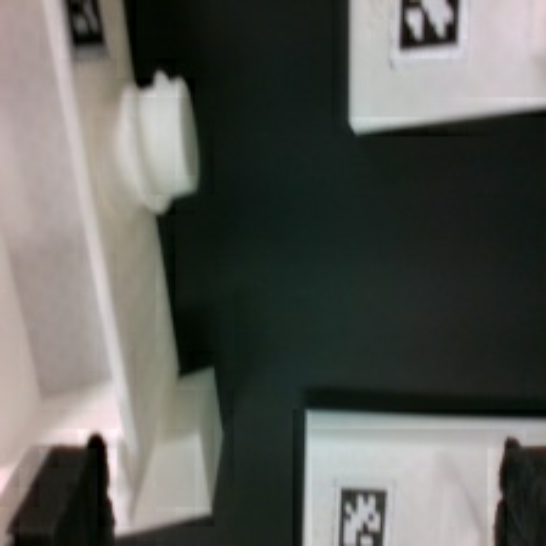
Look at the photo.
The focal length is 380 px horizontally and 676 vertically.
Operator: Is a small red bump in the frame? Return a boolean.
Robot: false
Operator: Along the viewing direction, how far away is the round bump, in m? Answer N/A if you can't see it.
Robot: approximately 0.110 m
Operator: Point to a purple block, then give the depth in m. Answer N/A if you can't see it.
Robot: N/A
Operator: When you look at this photo, can you tell me which of the two, the point at [335, 400] or the point at [374, 101], is positioned farther away from the camera that took it?
Robot: the point at [335, 400]
